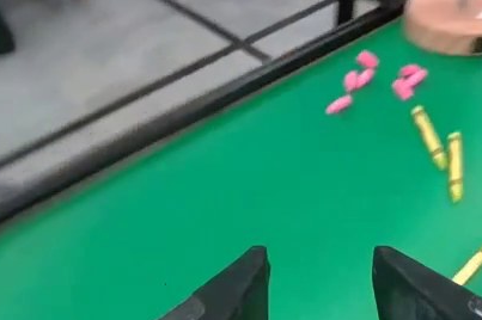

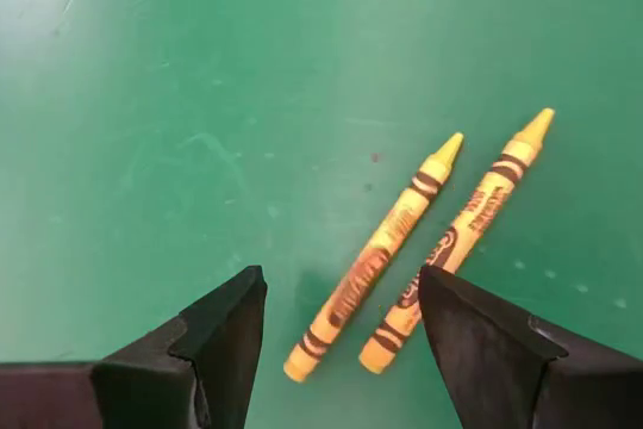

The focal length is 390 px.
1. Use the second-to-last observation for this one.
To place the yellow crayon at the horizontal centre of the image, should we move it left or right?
left
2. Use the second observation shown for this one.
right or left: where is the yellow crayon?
right
